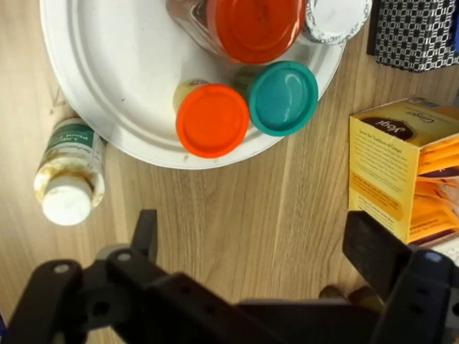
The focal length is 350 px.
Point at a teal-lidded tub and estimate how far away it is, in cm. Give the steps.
Position in the image: (284, 99)
Edge pixels: (282, 61), (282, 136)
Apparent size = 136 - 61 = 75 px
Physical size ≈ 5.0 cm
Depth = focal length · physical size / apparent size = 350 · 5.0 / 75 = 23.3 cm
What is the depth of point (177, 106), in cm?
25.9
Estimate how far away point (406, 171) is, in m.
0.270
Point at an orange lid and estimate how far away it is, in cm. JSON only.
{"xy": [212, 121], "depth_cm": 23.4}
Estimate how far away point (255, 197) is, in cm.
34.1
